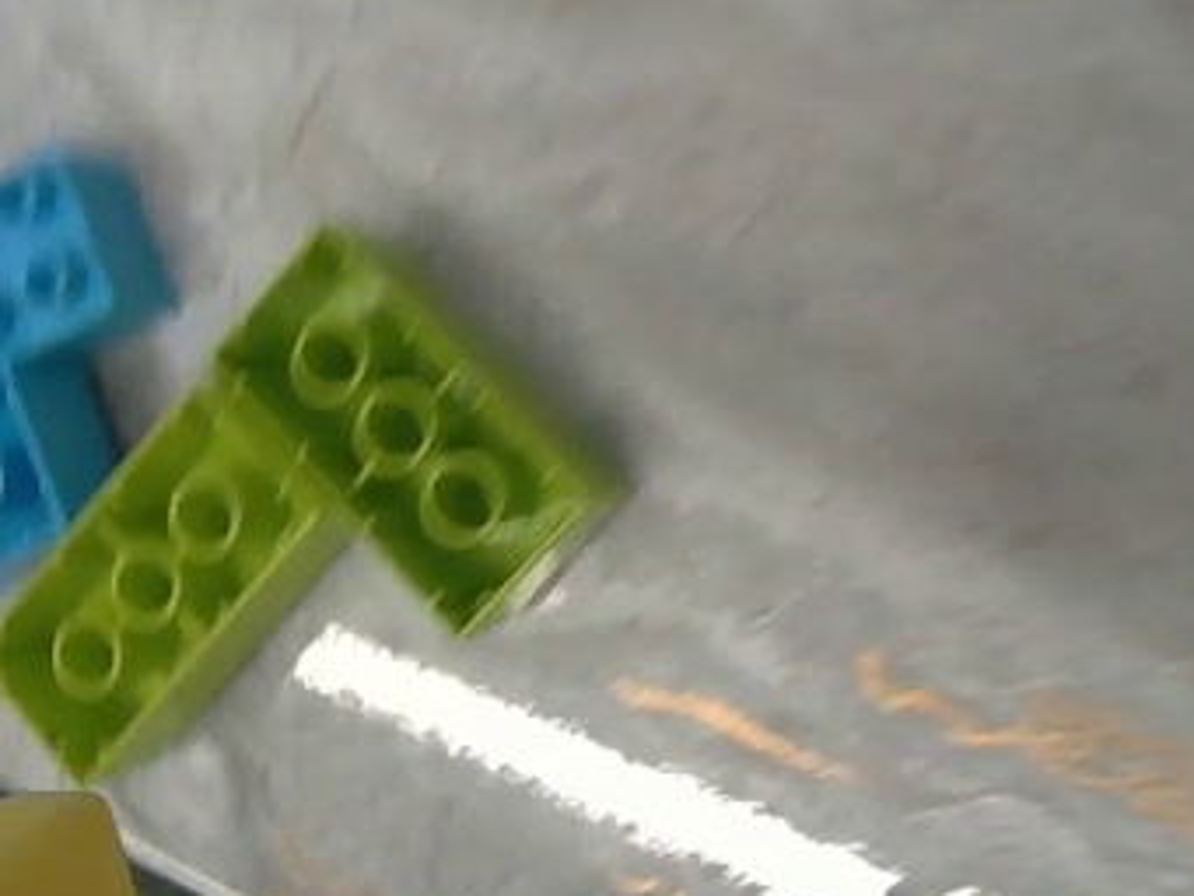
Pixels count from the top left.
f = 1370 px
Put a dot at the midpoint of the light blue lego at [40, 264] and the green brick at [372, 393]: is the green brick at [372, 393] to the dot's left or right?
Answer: right
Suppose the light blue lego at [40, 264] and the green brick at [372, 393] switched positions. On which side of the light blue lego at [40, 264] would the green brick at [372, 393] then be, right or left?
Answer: left
